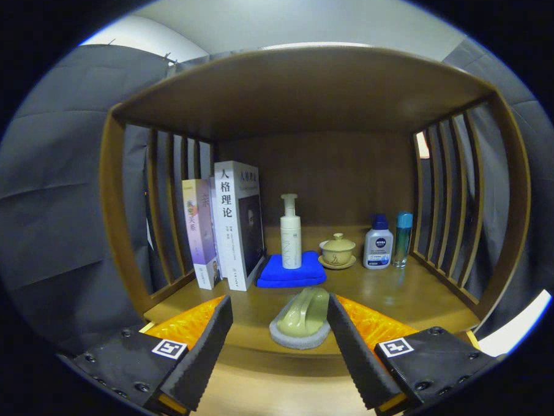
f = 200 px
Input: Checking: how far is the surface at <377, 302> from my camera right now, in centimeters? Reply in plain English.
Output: The surface at <377, 302> lies at roughly 26.3 cm from the camera.
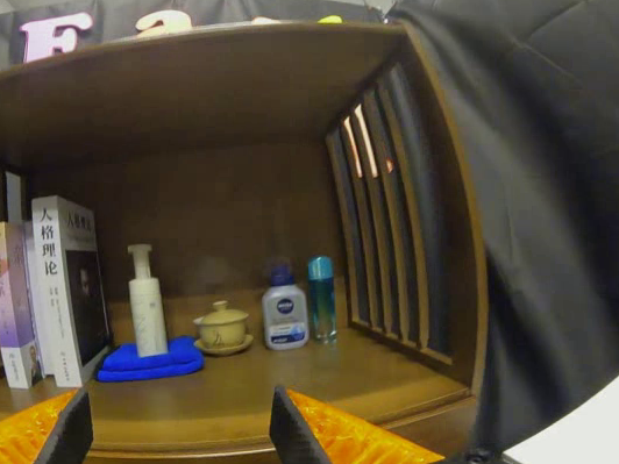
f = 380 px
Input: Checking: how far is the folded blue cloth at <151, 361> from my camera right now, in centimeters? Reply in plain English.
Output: The folded blue cloth at <151, 361> lies at roughly 40.5 cm from the camera.
